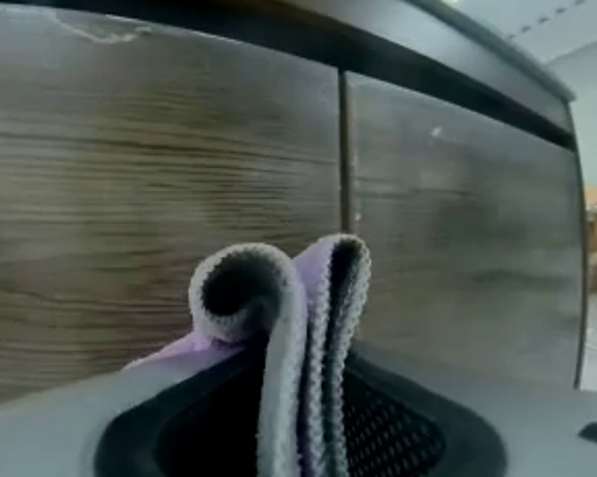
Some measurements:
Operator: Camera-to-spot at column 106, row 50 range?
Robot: 10.3 centimeters
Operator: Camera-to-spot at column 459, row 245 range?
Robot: 20.1 centimeters
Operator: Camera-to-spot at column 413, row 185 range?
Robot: 18.2 centimeters
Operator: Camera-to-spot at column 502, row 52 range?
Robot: 24.0 centimeters
